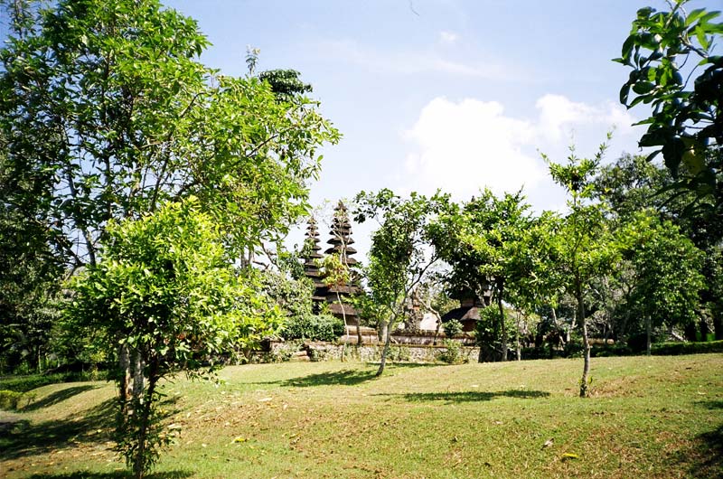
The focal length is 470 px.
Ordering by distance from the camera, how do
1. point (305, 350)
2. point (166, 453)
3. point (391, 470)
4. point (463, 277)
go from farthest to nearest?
1. point (305, 350)
2. point (463, 277)
3. point (166, 453)
4. point (391, 470)

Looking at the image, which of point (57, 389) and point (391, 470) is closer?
point (391, 470)

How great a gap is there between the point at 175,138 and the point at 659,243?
2188 centimetres

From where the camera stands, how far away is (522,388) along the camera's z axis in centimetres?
1283

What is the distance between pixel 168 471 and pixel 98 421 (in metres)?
9.03

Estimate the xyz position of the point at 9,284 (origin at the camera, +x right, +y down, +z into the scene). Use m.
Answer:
(-16.70, 2.12, 22.50)

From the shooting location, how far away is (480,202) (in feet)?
68.3

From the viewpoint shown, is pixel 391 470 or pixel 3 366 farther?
pixel 3 366

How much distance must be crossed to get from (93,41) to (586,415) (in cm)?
1238

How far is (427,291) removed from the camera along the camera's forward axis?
130 feet

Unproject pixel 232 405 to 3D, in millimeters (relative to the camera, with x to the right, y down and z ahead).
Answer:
(-3621, 4663, 13336)

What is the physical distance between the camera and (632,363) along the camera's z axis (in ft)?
49.6

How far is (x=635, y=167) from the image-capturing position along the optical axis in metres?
37.7

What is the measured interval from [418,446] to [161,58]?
9.90 m

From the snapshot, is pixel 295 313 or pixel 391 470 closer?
pixel 391 470

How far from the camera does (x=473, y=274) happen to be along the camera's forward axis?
71.8 feet

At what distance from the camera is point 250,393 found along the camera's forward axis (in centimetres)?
1506

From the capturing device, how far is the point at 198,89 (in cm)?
1088

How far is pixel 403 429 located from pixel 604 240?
6596 mm

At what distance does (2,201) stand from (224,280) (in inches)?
295

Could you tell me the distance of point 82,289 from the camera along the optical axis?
6.64 metres

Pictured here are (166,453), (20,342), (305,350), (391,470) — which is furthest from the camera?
(20,342)

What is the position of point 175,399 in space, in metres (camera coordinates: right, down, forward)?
(-5.86, 5.07, 14.98)
